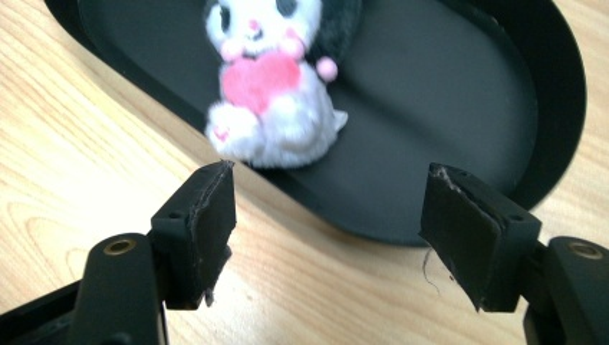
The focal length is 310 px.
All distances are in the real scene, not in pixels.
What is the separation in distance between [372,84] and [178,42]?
0.116m

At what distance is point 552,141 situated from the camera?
0.487 feet

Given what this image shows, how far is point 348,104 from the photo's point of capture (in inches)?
6.77

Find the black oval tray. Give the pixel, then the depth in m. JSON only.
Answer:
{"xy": [458, 86], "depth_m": 0.172}

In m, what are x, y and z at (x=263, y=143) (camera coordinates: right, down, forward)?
(-0.017, -0.012, 0.132)

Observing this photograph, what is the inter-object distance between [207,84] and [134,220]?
0.085 meters

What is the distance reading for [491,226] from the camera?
0.070 metres

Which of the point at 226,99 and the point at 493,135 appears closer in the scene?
the point at 226,99

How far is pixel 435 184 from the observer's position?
9.4cm

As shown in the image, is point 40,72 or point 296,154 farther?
point 40,72

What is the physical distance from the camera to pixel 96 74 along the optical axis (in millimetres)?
183

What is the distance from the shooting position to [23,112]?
18.1 centimetres

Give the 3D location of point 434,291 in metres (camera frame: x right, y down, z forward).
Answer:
(0.065, 0.059, 0.155)

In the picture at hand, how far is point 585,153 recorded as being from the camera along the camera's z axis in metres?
0.165

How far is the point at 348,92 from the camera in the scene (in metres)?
0.173

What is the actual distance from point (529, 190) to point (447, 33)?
96 millimetres

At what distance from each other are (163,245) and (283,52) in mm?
93
